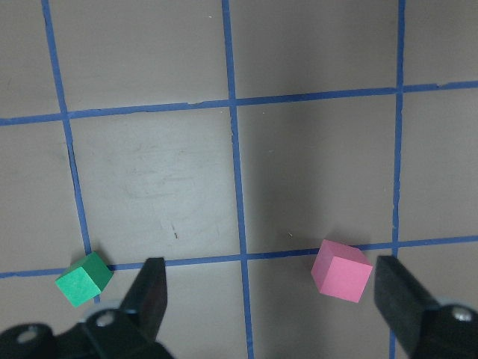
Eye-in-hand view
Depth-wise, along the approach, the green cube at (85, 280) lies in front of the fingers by 30.2 centimetres.
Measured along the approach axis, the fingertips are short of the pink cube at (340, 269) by 30.6 centimetres.
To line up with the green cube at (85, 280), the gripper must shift left.
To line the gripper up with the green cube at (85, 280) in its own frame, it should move 24.4 centimetres to the left and 17.3 centimetres down.
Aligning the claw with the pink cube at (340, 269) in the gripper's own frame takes 11.6 centimetres to the right and 15.4 centimetres down.
